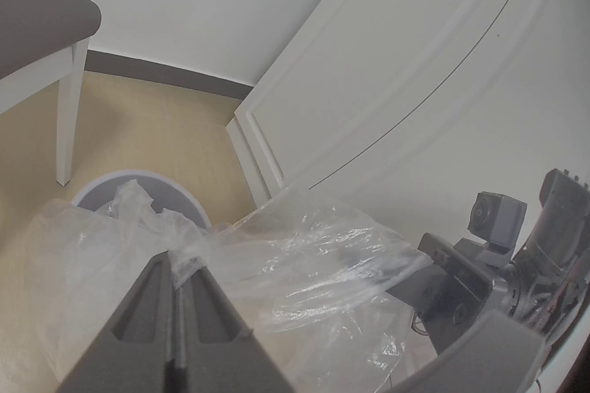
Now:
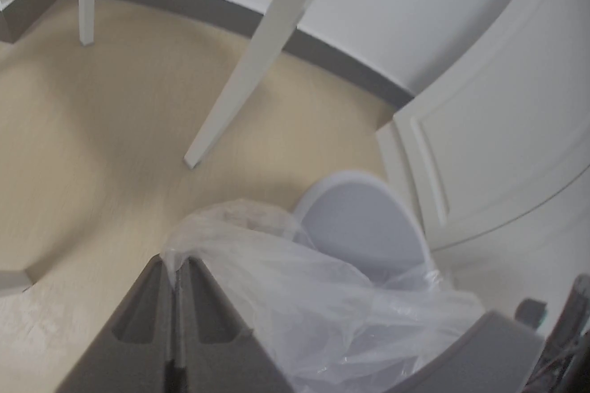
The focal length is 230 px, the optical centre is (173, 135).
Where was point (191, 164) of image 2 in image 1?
[62, 183]
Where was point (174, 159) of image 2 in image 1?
[50, 182]
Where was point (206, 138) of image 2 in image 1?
[62, 164]
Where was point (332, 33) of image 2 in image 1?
[174, 57]
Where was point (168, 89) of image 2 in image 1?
[41, 131]
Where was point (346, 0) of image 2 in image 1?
[179, 31]
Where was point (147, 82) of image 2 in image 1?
[24, 128]
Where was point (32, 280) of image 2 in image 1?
out of view
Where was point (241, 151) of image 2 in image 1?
[100, 167]
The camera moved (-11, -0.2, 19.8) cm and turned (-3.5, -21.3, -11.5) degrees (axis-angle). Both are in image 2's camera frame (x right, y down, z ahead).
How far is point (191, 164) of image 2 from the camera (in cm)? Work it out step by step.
Match in image 1: (62, 183)
Lens distortion: too large to triangulate
Depth by eye ≈ 39.7 cm
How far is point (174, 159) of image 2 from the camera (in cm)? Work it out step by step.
Match in image 1: (50, 182)
Lens distortion: too large to triangulate
Depth by eye ≈ 40.9 cm
